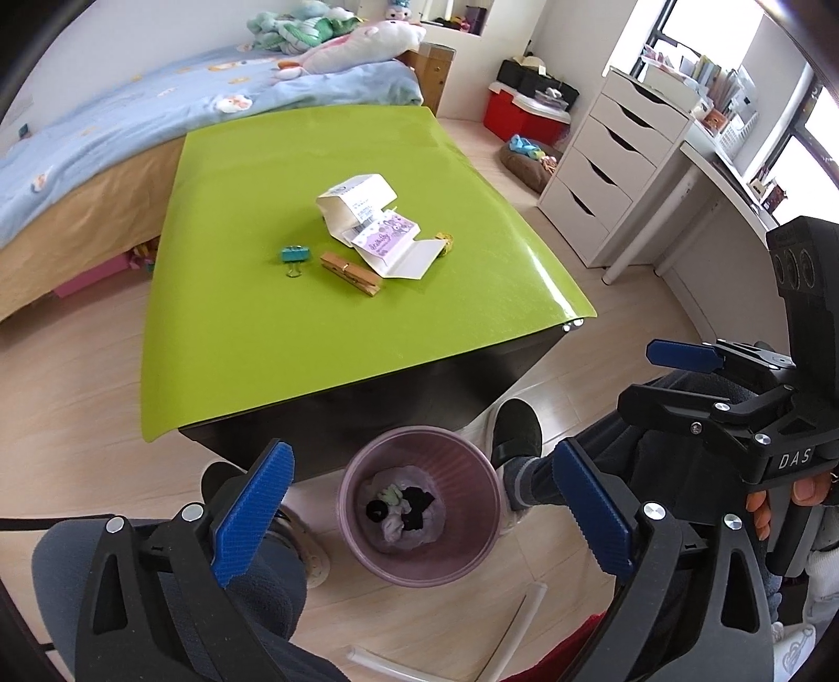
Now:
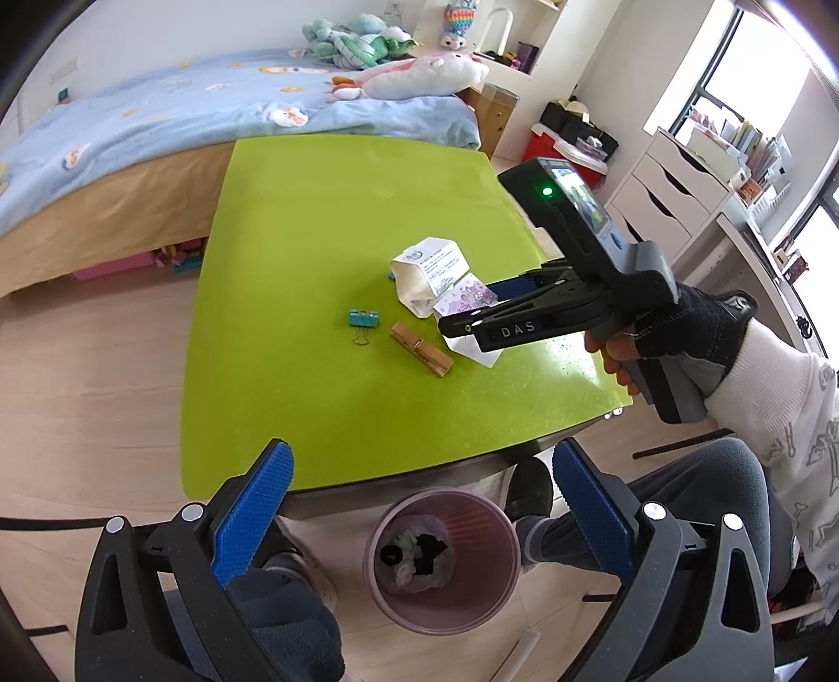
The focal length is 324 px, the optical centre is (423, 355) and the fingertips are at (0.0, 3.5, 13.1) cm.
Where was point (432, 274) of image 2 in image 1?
[355, 202]
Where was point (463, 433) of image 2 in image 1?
[397, 345]
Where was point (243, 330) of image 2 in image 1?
[189, 286]
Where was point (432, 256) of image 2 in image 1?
[355, 187]
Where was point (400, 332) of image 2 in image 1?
[329, 260]
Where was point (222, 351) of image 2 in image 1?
[172, 307]
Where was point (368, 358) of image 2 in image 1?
[301, 287]
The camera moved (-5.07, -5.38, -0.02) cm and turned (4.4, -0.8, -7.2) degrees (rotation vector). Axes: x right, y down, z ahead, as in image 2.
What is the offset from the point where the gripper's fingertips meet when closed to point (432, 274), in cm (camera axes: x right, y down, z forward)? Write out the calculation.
Match in image 1: (355, 202)
Lens distortion: too large to triangulate
Estimated depth ≈ 27.8 cm
Right of the camera ≈ 0.8 cm
Down from the camera ≈ -7.2 cm
From the fingertips = (right, down, depth) − fingertips = (0.8, -7.2, 27.8) − (0.0, 3.5, 13.1) = (0.8, -10.7, 14.7) cm
Would closing now pinch that exact spot? no
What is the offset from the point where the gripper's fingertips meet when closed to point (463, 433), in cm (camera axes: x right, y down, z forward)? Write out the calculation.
Match in image 1: (397, 345)
Lens distortion: small
Without the rotation = (397, 345) rotated by (-4.4, 0.8, 7.2) degrees = (401, 367)
Parallax in y = 367 − 433 = -66 px
Pixels from centre = 367 − 355 = 12 px
Depth = (focal length × move down − pixels from centre × move ahead) / parallax = (324 × (-5.38) − 12 × (-0.02)) / (-66) = (-1743.12 − (-0.24)) / (-66) = -1742.88 / (-66) = 26.4 cm
Right of the camera ≈ 3.4 cm
Down from the camera ≈ 6.5 cm
From the fingertips = (right, down, depth) − fingertips = (3.4, 6.5, 26.4) − (0.0, 3.5, 13.1) = (3.4, 3.0, 13.3) cm
Would closing now pinch that exact spot? no
